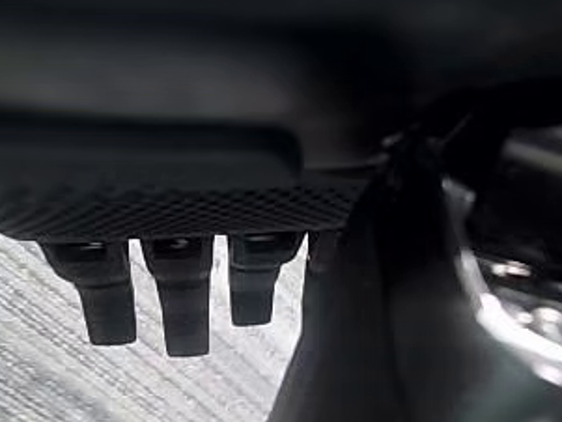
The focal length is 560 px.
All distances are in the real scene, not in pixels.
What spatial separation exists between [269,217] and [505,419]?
0.141ft

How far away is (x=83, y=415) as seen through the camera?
0.905 ft

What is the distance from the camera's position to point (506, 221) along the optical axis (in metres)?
0.064

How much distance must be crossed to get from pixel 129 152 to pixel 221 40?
0.017 m

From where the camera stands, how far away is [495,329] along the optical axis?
57 mm

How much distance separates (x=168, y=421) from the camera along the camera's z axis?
0.319 metres

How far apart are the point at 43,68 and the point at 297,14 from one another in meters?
0.024

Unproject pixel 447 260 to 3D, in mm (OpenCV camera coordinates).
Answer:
(18, 5, 61)

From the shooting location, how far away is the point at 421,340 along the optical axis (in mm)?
61

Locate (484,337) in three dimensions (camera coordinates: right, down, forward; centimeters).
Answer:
(2.0, 1.3, 5.7)

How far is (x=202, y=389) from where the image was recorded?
1.135 ft

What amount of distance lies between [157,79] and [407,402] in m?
0.043

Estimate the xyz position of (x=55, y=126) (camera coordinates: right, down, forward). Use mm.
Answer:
(-24, -9, 59)

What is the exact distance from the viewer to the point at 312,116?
63 mm

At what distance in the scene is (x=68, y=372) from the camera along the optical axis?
275 mm

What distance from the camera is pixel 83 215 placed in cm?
8.2
